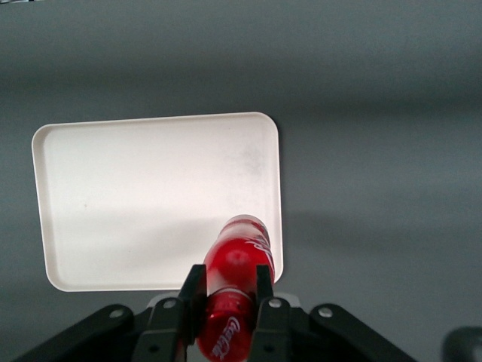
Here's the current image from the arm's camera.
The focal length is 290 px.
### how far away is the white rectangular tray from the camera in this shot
0.456 m.

